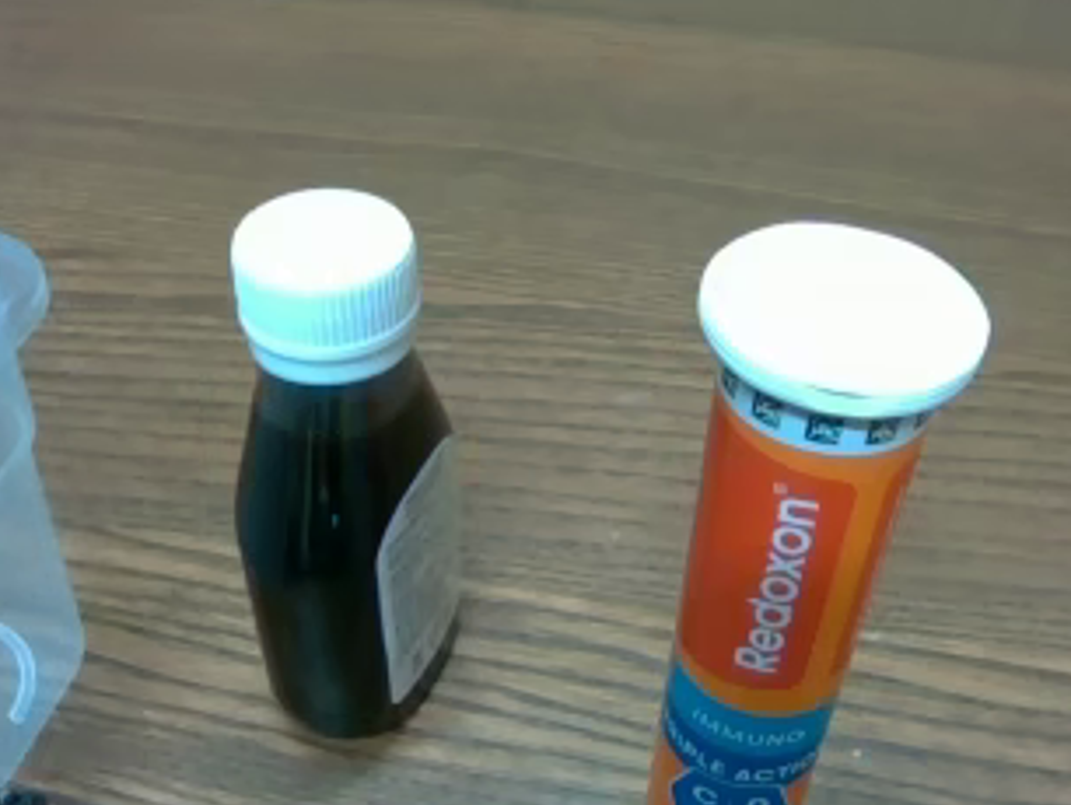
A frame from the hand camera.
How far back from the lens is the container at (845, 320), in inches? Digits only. 5.2
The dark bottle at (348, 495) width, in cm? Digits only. 4.0
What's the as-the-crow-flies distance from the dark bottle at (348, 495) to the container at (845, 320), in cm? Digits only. 10.1
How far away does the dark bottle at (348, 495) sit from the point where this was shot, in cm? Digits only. 19.9
